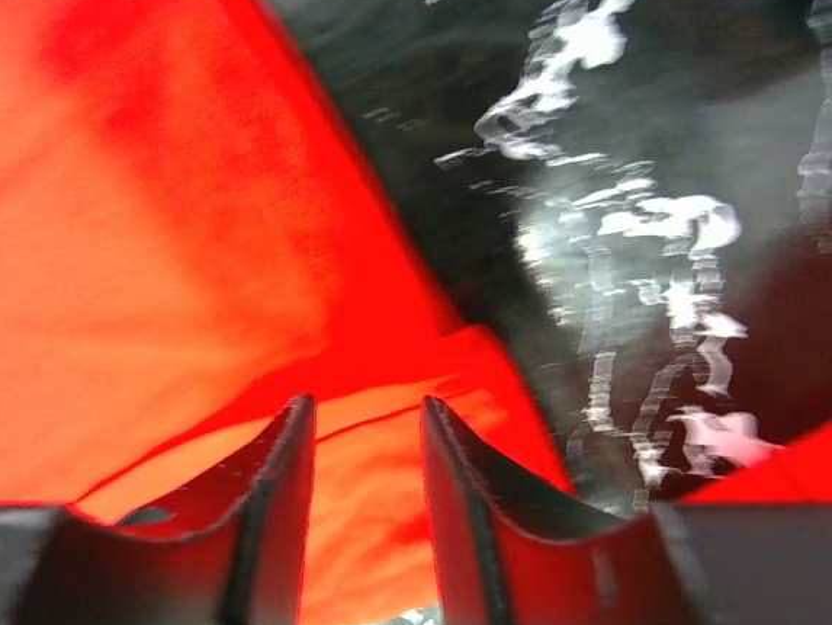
Prompt: gripper has to go left to reach the red cloth near <153, 247>? Answer yes or no.
Response: Yes

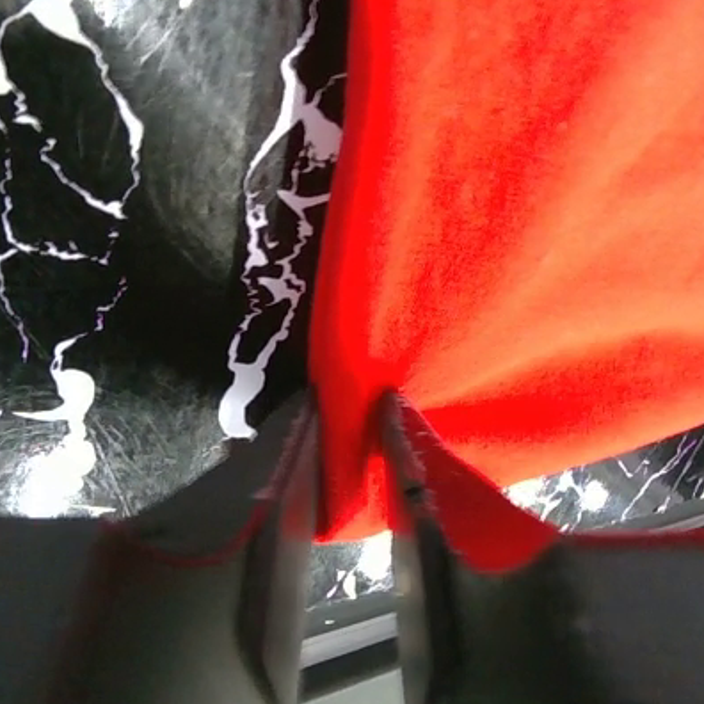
Prompt: gripper has to go left to reach the red cloth near <628, 185>? Answer yes or no.
Response: No

